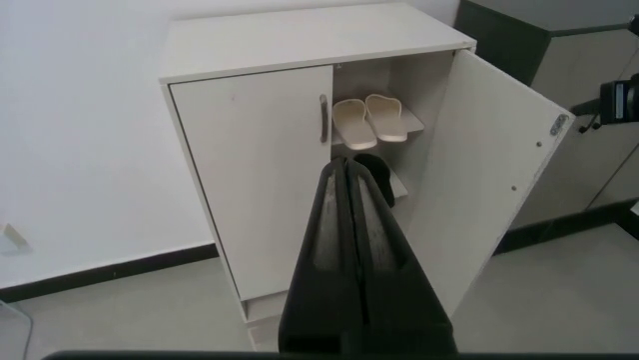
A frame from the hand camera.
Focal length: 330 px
The nearer to the camera, of pixel [155, 39] and pixel [573, 228], is pixel [155, 39].
The range from the camera to pixel [111, 185] is 31.2 inches.
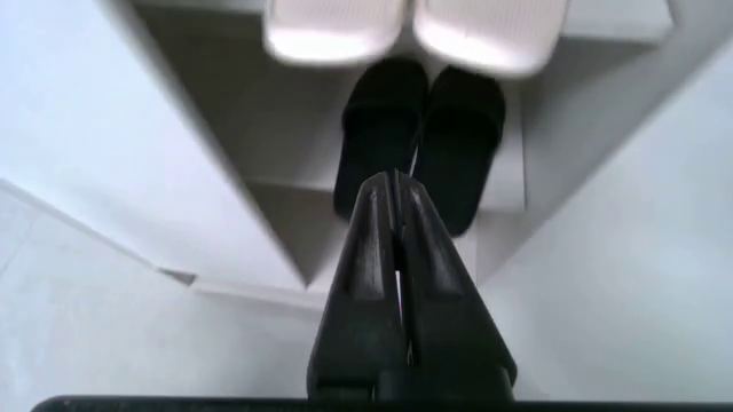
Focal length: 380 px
The range from the camera to pixel [285, 381] is 25.0 inches.
